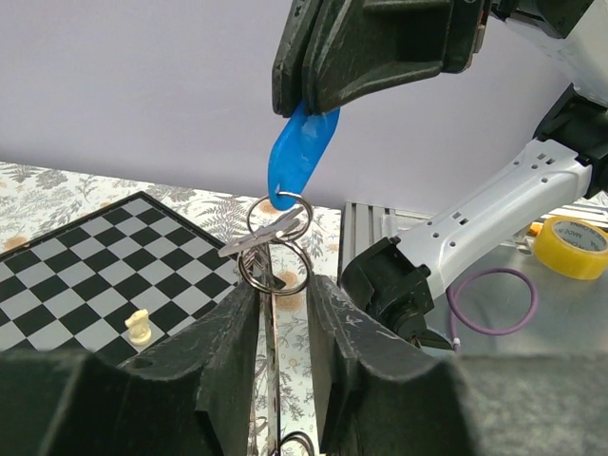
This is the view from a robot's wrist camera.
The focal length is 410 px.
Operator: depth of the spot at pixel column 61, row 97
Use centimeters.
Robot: 68.1cm from the camera.
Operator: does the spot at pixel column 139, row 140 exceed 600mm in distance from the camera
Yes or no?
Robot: yes
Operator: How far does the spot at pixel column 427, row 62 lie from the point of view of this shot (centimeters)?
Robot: 15.6cm from the camera.
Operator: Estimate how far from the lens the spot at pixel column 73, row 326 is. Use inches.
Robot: 17.9in from the camera.
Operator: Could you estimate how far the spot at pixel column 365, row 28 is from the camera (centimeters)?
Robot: I'd say 11.8cm.
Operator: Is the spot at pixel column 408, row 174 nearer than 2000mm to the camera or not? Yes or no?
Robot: yes
